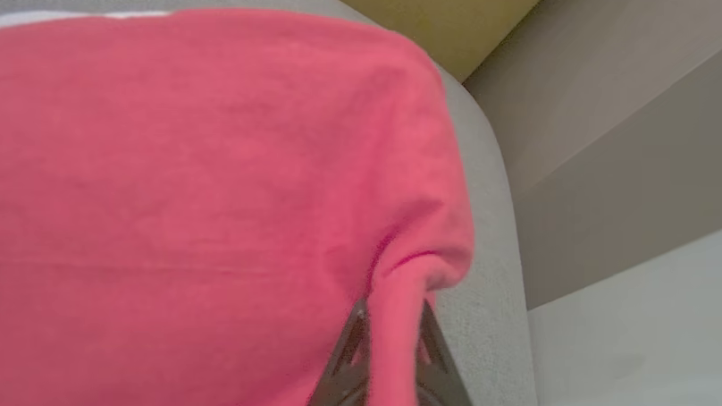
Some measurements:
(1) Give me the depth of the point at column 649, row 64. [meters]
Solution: 0.363
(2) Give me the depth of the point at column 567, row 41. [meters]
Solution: 0.454
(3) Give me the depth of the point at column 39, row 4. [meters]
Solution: 0.228
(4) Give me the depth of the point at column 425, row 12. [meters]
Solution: 0.472
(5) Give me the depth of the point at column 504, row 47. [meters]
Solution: 0.533
